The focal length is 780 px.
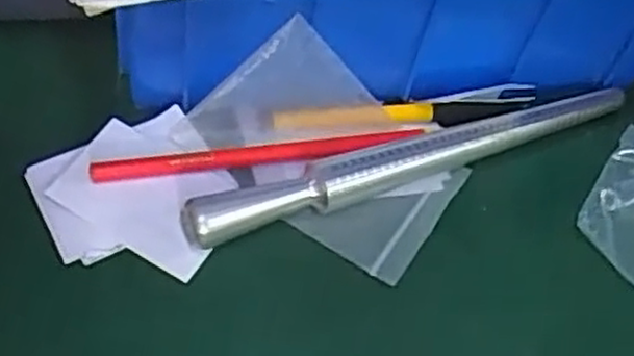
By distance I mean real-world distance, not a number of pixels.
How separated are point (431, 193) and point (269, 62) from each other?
0.10 m

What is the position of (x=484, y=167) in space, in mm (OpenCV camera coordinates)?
(81, -5, 383)

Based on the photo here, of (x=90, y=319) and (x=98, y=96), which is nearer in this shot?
(x=90, y=319)

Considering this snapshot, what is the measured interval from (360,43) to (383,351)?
0.14 m

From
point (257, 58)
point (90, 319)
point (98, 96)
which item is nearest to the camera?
point (90, 319)

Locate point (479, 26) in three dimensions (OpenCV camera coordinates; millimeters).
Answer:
(74, -69, 365)

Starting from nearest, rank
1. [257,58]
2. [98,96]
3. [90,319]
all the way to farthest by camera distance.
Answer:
[90,319] < [257,58] < [98,96]

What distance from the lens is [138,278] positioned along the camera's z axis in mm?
324

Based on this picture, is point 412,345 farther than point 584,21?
No

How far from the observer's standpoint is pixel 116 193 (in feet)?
1.12

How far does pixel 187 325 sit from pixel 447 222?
0.13 metres

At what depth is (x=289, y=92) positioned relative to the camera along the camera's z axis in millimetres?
365

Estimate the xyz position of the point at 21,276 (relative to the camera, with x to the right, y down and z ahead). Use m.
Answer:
(-0.122, 0.041, 0.317)

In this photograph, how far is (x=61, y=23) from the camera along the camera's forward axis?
39.6cm

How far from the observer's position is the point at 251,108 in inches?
14.39

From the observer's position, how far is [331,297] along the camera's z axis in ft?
1.09

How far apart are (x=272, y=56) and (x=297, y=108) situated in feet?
0.11

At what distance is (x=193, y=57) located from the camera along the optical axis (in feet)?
1.23

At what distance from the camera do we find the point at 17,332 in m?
0.30

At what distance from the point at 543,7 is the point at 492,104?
0.174ft

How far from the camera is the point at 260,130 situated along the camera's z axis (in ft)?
1.22

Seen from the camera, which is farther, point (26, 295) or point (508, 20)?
point (508, 20)

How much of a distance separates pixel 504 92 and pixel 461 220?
2.74 inches
